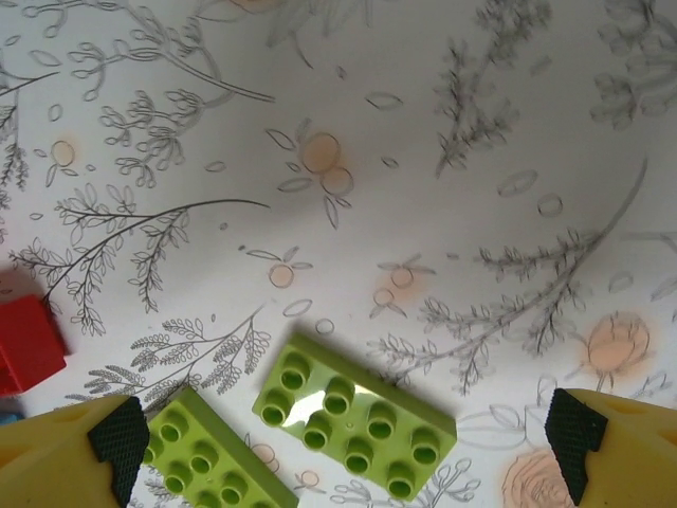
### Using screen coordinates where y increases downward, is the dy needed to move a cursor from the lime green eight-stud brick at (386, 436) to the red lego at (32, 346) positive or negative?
Negative

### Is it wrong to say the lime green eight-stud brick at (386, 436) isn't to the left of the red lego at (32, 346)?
No

